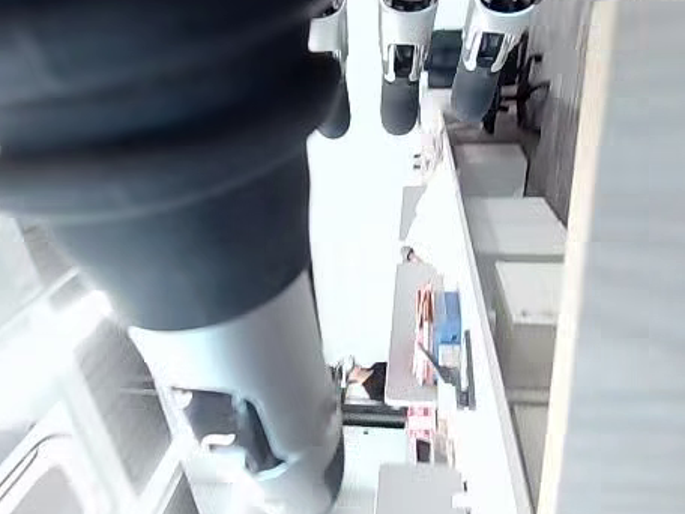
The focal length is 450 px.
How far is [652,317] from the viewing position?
0.548ft

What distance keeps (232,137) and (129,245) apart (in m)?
0.019

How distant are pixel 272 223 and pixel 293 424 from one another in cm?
7.5

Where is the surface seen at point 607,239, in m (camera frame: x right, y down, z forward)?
(0.093, -0.006, 0.159)

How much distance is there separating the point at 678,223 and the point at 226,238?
0.161m

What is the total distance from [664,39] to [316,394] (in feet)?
0.481

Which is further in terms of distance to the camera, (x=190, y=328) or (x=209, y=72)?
(x=190, y=328)

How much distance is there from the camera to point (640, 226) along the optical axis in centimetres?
15.6

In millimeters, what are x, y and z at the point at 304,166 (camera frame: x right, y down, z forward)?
(-5, -13, 64)

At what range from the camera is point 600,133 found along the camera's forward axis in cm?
14.6

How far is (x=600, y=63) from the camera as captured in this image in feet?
0.466

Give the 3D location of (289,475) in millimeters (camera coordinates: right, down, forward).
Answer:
(-15, 60, 129)

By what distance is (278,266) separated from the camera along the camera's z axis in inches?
3.68

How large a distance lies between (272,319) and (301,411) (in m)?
0.033

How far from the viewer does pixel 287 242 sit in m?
0.076

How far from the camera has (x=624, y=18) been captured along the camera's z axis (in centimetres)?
13.3

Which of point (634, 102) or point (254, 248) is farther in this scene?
point (634, 102)

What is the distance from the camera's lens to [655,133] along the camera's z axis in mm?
144

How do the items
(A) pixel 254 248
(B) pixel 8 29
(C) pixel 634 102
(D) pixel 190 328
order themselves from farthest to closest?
1. (C) pixel 634 102
2. (D) pixel 190 328
3. (A) pixel 254 248
4. (B) pixel 8 29

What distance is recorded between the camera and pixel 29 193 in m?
0.051

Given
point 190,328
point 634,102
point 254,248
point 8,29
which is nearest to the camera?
point 8,29

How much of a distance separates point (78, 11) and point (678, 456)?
0.239 m
